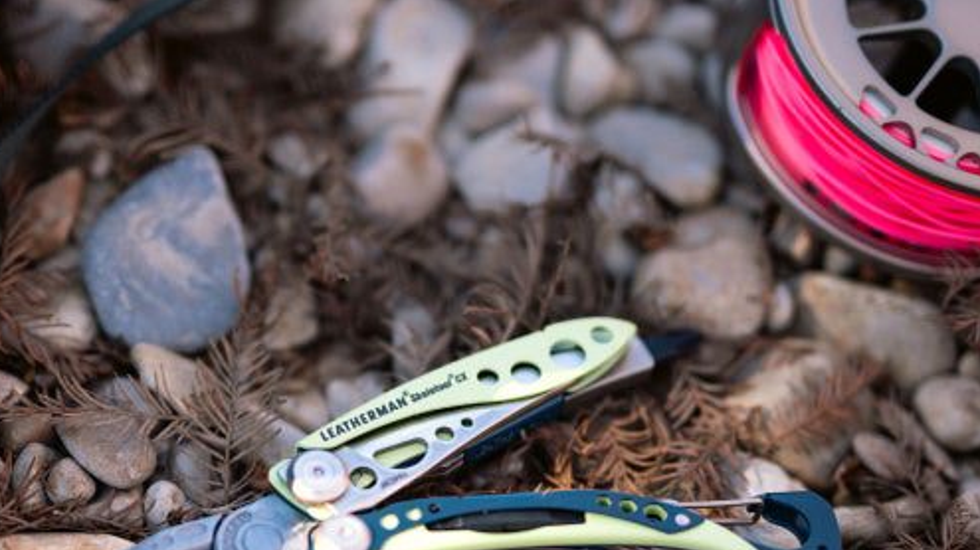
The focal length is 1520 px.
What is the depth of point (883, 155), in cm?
30.9
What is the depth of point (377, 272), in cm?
33.6
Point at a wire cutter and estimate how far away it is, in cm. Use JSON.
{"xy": [444, 436], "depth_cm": 29.9}
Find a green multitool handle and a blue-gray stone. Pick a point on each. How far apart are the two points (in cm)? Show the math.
Green multitool handle: at (581, 531), depth ≈ 28.7 cm
Blue-gray stone: at (169, 258), depth ≈ 32.3 cm
Difference in the image plane ≈ 10.2 cm
Depth difference = 32.3 − 28.7 = 3.6 cm
Distance = √(difference in the image plane² + depth difference²) = √(10.2² + 3.6²) = 10.8 cm
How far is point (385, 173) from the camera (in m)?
0.345
